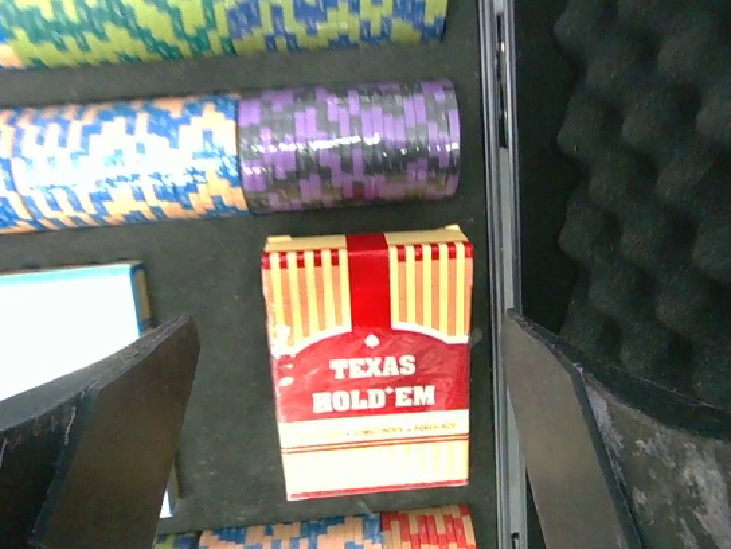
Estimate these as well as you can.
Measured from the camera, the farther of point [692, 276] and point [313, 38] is point [313, 38].
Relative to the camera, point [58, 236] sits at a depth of 17.7 centimetres.
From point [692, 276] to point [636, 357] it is 3.1 centimetres.
